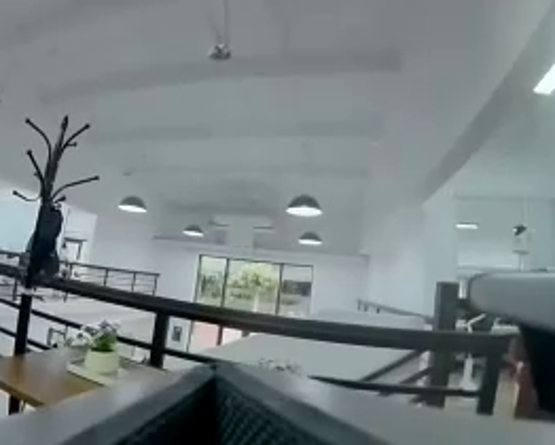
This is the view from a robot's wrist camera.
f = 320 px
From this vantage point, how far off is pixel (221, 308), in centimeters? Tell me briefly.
Looking through the camera, pixel (221, 308) is about 134.6 cm away.
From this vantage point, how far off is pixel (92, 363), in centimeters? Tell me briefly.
Looking through the camera, pixel (92, 363) is about 95.5 cm away.
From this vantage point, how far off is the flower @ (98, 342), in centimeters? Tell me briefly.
Looking through the camera, the flower @ (98, 342) is about 98.1 cm away.
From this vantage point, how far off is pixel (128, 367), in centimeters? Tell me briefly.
Looking through the camera, pixel (128, 367) is about 107.9 cm away.
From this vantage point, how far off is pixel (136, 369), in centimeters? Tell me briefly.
Looking through the camera, pixel (136, 369) is about 108.9 cm away.
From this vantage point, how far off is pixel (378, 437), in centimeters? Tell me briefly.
Looking through the camera, pixel (378, 437) is about 7.0 cm away.
